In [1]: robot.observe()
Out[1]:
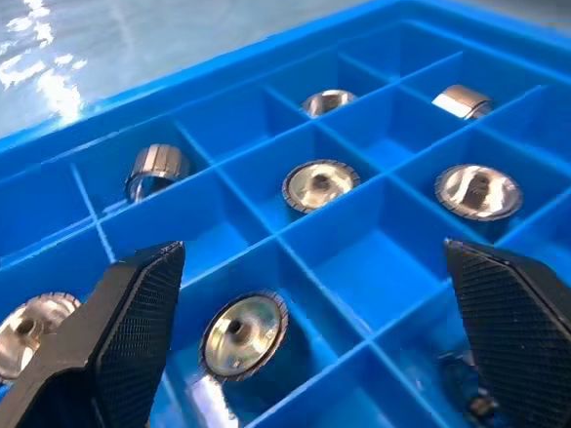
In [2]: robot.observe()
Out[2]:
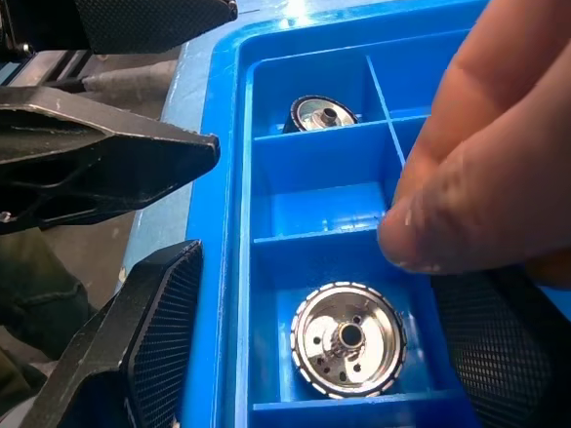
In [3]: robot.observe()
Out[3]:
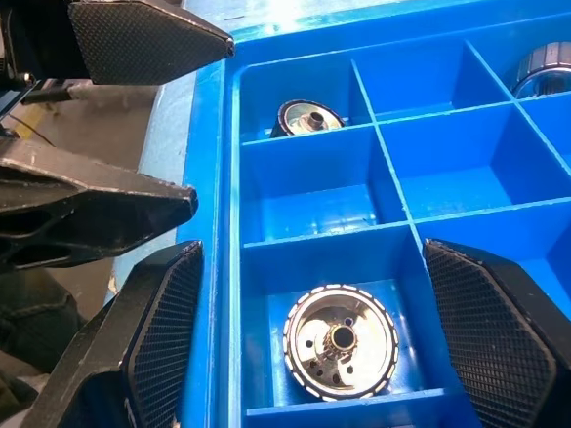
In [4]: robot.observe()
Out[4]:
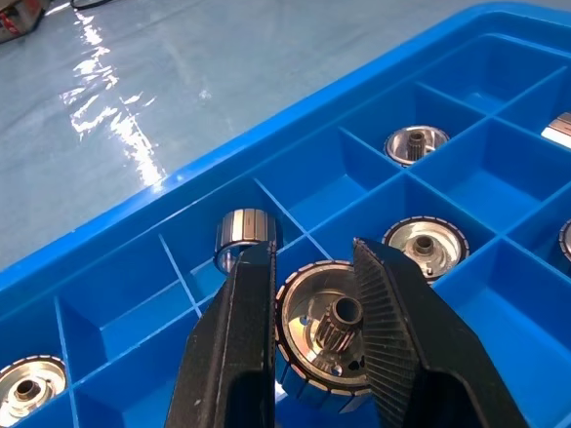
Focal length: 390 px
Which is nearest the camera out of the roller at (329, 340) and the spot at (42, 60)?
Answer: The roller at (329, 340).
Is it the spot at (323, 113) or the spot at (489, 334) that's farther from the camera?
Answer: The spot at (323, 113).
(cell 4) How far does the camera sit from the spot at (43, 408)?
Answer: Roughly 13.9 cm.
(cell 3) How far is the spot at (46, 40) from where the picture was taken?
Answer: Roughly 11.2 cm.
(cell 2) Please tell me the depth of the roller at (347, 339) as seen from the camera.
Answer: Roughly 12.8 cm.
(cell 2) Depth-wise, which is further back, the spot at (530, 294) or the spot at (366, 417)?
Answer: The spot at (366, 417).
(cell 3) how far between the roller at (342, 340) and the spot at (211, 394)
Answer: Roughly 6.4 cm.
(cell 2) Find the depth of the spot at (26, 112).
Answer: Roughly 6.4 cm.
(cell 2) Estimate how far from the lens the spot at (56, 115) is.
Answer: Roughly 6.6 cm.
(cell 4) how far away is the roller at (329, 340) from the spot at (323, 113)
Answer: Roughly 13.0 cm.
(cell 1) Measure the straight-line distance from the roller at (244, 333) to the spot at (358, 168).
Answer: Roughly 9.2 cm.
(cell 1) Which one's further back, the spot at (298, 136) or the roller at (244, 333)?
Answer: The spot at (298, 136).
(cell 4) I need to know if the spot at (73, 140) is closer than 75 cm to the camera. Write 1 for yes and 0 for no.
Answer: 1
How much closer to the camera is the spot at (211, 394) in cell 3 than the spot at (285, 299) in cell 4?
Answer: 2.3 cm.
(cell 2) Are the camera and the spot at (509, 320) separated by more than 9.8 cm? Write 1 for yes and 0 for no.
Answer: 0
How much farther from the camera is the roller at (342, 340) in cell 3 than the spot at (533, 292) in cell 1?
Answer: 6.7 cm.
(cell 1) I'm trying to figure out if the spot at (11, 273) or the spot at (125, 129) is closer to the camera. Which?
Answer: The spot at (11, 273).
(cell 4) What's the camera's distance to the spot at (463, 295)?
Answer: Roughly 16.3 cm.
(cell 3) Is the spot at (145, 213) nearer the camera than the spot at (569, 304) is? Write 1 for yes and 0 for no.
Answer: 1
